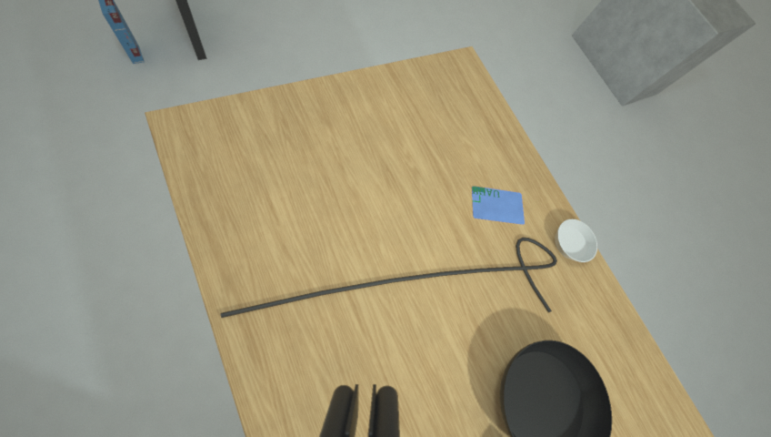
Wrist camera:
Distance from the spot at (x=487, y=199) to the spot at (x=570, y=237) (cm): 14.4
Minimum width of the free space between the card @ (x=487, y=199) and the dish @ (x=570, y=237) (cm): 4.9
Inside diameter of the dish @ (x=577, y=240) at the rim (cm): 6.5
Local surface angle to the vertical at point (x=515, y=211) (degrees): 90
